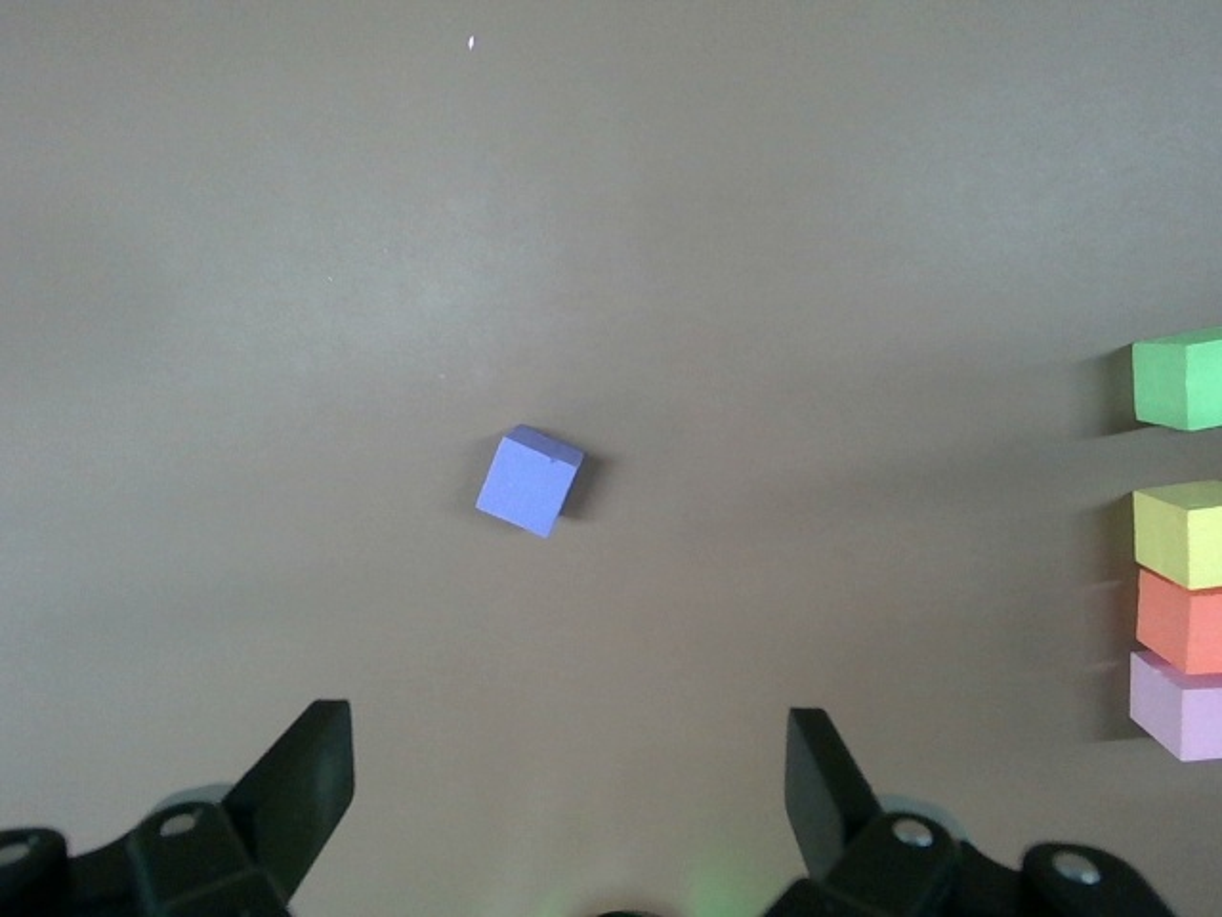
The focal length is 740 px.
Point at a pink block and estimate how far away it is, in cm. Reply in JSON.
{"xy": [1173, 705], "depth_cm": 55.5}
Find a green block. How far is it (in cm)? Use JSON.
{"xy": [1177, 371], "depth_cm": 50.5}
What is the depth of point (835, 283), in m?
0.558
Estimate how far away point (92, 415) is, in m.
0.624
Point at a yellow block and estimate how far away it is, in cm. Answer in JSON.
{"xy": [1177, 520], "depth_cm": 52.7}
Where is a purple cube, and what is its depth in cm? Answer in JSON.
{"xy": [531, 472], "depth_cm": 54.5}
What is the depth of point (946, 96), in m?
0.526
